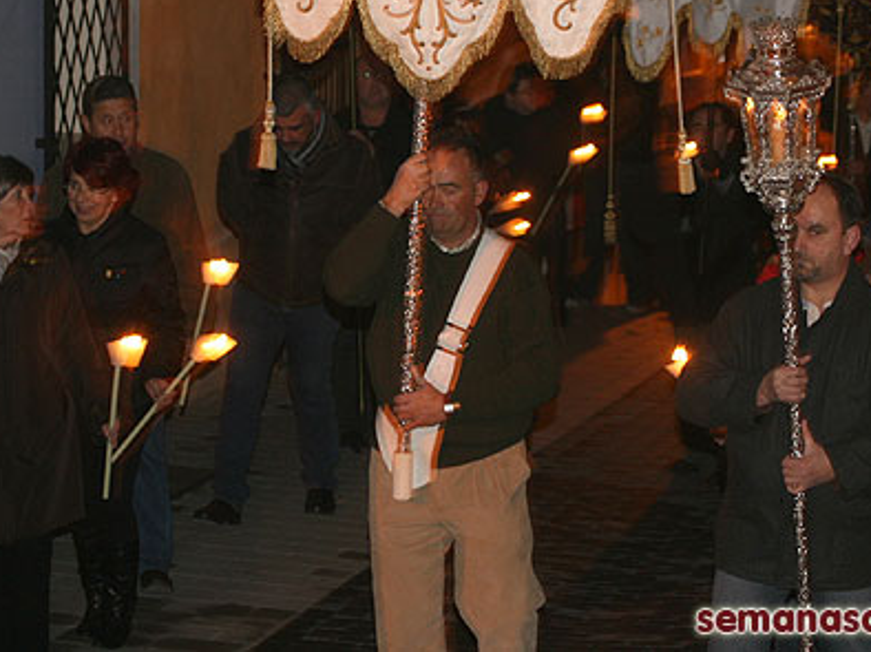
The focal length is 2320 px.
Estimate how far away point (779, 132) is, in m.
7.062
